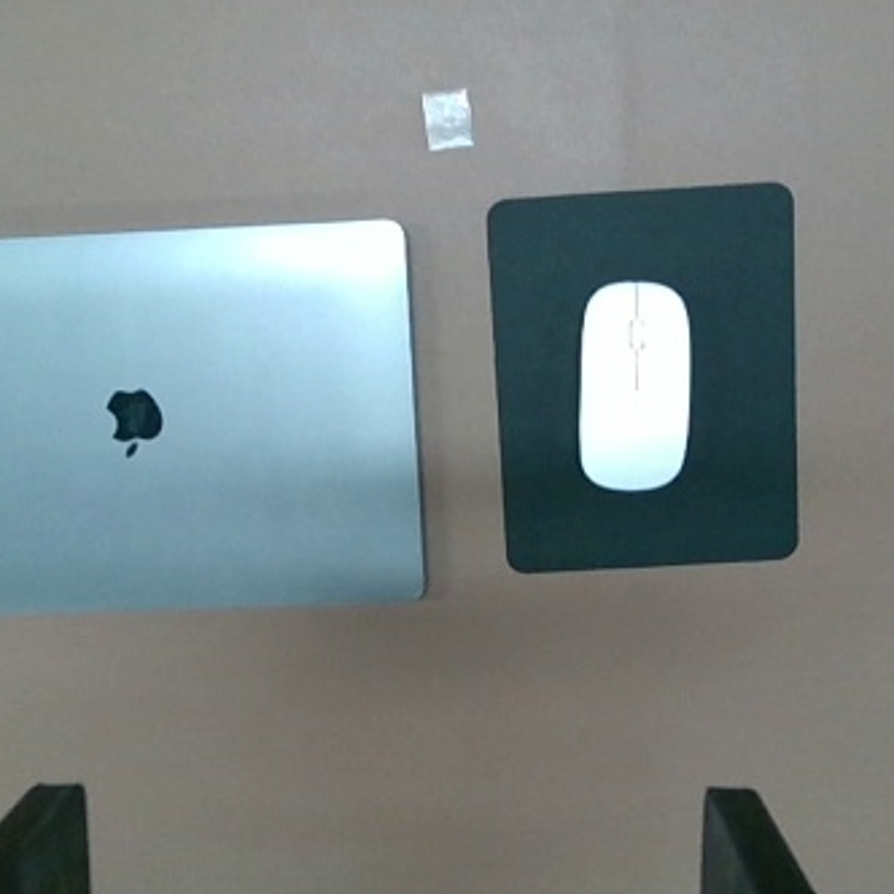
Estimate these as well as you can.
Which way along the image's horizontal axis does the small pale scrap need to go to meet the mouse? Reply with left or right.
right
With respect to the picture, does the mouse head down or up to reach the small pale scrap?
up
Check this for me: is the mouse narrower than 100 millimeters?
yep
